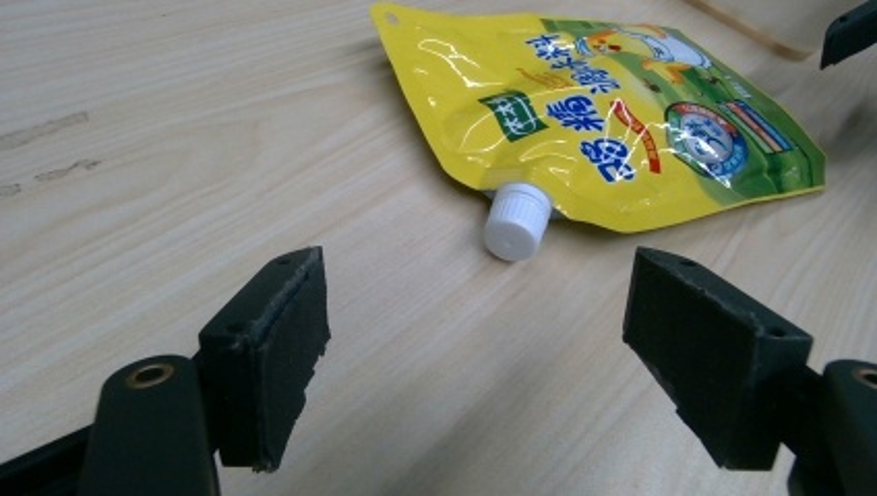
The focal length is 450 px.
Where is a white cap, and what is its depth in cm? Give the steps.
Location: (520, 218)
Opposite edges: (504, 259), (528, 186)
Size in the image = sqrt((528 - 504)^2 + (259 - 186)^2) = 77 px
Physical size: about 2.7 cm
Distance from the camera = focal length * physical size / size in the image = 450 * 2.7 / 77 = 15.8 cm
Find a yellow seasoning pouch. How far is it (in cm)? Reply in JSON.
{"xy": [586, 118], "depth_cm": 19.6}
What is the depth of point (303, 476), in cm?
11.4
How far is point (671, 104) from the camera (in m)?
0.21
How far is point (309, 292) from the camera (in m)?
0.09
